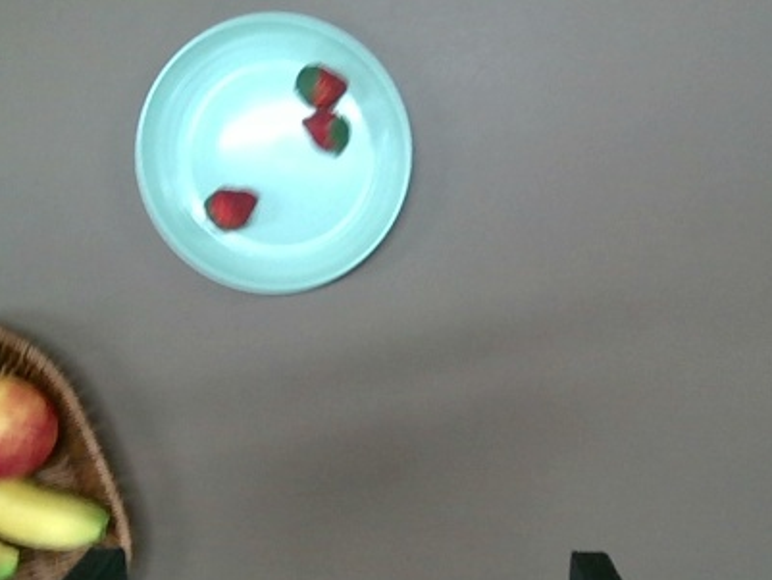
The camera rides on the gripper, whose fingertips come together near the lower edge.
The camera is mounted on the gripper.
What lateral and vertical jog brings the TCP onto the line toward the strawberry at [318, 83]? Tell me briefly.

About 4.7 cm left and 17.1 cm up.

Could you estimate how far the mint-green plate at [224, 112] is from the fingertips of the gripper? Tell me briefly.

Around 44.7 cm, I'd say.

Along the approach axis only, how far from the fingertips to the strawberry at [318, 83]? Tell me briefly.

Close to 37.8 cm.

